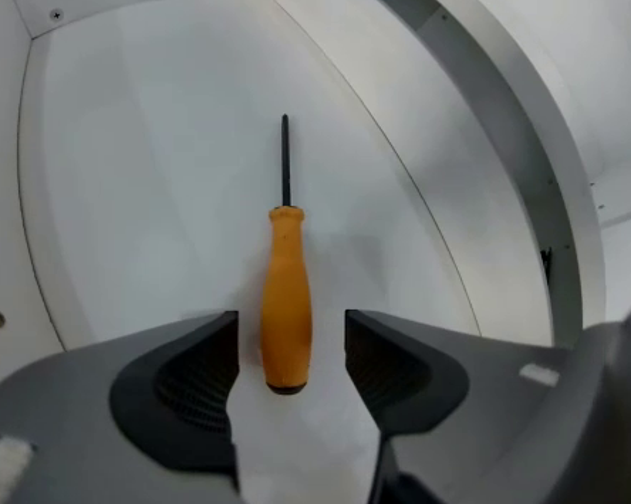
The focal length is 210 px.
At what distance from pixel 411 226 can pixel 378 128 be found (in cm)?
9.6

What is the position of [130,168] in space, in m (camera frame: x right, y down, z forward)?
(-0.109, -0.046, 0.092)

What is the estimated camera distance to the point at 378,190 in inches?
6.59

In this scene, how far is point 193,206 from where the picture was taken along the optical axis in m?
0.109

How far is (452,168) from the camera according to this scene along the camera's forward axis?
155 millimetres

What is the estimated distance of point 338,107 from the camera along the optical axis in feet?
0.530

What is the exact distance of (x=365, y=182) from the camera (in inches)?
6.40

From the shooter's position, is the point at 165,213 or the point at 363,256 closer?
the point at 165,213

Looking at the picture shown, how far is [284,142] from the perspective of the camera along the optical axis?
13.1 cm

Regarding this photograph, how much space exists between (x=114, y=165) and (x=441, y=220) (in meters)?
0.260

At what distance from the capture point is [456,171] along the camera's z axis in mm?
154

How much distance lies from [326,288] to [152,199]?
0.389 feet

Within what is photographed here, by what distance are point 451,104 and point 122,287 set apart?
247 millimetres

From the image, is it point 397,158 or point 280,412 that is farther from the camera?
point 397,158

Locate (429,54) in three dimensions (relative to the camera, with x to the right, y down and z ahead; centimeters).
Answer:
(9.2, -14.1, 11.0)

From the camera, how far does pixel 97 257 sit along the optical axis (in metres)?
0.084
